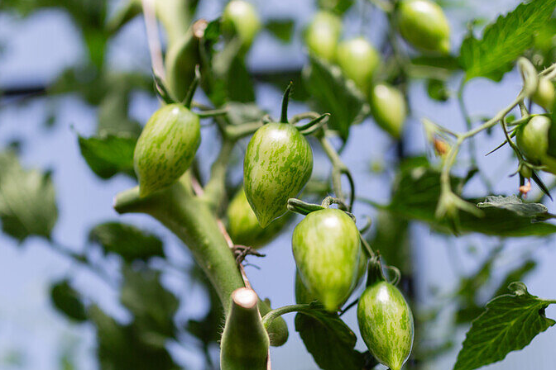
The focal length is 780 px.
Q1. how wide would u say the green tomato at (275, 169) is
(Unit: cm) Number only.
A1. 2.5

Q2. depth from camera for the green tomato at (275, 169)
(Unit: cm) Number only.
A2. 29.6

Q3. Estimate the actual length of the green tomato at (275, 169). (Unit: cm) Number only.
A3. 4.1

